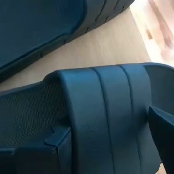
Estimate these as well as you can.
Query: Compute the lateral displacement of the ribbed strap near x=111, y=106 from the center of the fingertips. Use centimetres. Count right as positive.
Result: -0.7
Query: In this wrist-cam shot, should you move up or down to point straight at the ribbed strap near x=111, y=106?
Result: up
